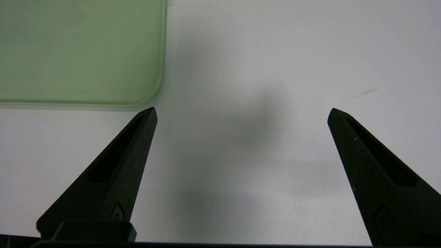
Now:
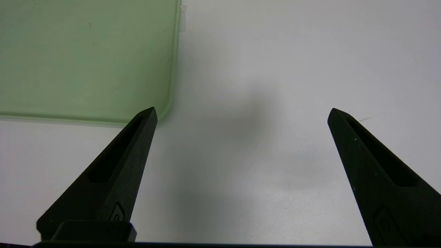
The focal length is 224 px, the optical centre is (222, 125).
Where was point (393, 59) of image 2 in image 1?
[400, 24]
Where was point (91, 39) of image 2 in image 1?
[75, 19]
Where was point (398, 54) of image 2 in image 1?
[405, 19]
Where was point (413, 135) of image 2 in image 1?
[424, 106]
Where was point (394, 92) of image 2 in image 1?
[401, 60]
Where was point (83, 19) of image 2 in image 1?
out of view
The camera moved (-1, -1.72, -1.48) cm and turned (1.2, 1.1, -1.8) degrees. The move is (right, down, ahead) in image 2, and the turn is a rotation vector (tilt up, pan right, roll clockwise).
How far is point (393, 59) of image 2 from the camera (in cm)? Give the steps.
Match in image 1: (400, 24)
Lens distortion: small
Without the rotation = (400, 24) rotated by (-1.2, -1.1, 1.8) degrees = (394, 36)
Shift in y = 36 - 59 = -23 px
Pixels from centre = 36 - 125 = -89 px
Depth = (focal length * move down - pixels from centre * move ahead) / shift = (224 * (-1.72) - (-89) * (-1.48)) / (-23) = (-385.28 - 131.72) / (-23) = -517 / (-23) = 22.5 cm
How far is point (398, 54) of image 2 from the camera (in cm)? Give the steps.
Match in image 1: (405, 19)
Lens distortion: small
Without the rotation = (405, 19) rotated by (-1.2, -1.1, 1.8) degrees = (399, 32)
Shift in y = 32 - 54 = -22 px
Pixels from centre = 32 - 125 = -93 px
Depth = (focal length * move down - pixels from centre * move ahead) / shift = (224 * (-1.72) - (-93) * (-1.48)) / (-22) = (-385.28 - 137.64) / (-22) = -522.92 / (-22) = 23.8 cm
